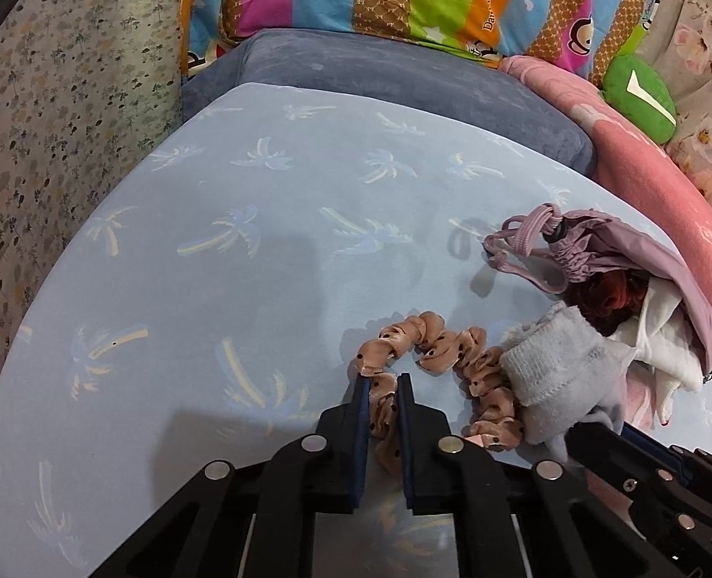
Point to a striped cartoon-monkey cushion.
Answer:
(431,0)

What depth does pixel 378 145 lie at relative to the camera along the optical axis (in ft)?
0.799

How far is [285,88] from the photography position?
1.012ft

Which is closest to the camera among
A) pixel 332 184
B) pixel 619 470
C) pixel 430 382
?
pixel 619 470

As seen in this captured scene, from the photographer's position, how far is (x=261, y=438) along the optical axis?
0.109m

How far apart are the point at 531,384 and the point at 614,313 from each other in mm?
107

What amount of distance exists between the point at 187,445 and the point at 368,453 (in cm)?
7.3

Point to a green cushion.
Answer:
(638,98)

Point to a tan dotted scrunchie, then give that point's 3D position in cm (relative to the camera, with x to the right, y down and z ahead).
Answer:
[446, 352], at (3.8, 2.7, 12.9)

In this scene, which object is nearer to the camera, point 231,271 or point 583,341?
point 583,341

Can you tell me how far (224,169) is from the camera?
0.201 m

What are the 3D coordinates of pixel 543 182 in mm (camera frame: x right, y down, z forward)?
(183, -109, 264)

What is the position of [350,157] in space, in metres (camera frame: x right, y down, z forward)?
(-0.006, -0.100, 0.227)

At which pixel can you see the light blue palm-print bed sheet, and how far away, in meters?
(198, 284), 0.145 meters

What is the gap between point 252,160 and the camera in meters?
0.212

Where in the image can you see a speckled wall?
(58,144)

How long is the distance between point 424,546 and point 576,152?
0.721 m

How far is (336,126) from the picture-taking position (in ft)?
0.841

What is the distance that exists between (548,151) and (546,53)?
0.512 meters

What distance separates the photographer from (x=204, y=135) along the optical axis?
230 millimetres

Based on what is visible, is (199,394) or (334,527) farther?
(199,394)

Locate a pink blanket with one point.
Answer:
(690, 211)

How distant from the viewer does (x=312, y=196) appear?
193mm
